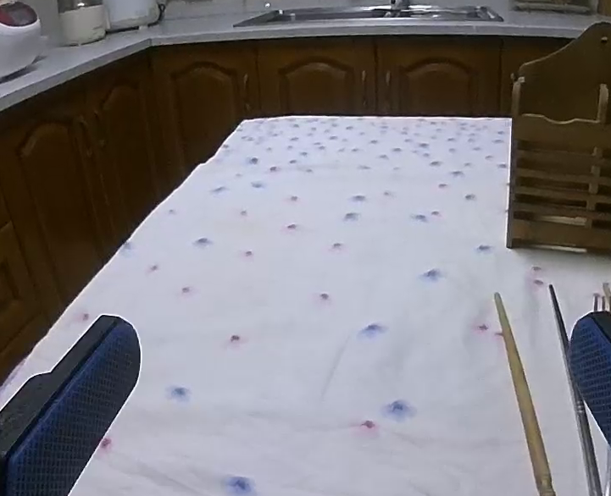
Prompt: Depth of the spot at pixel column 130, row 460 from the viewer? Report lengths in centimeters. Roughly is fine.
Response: 26 centimetres.

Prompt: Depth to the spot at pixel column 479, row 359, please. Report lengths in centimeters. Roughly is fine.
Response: 31 centimetres.

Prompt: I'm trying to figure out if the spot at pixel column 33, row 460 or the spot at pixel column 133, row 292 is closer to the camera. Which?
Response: The spot at pixel column 33, row 460.

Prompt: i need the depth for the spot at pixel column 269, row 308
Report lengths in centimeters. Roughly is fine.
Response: 37 centimetres.

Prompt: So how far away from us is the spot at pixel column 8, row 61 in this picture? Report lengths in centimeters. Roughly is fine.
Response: 103 centimetres.

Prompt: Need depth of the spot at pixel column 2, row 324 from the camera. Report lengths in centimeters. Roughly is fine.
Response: 101 centimetres.

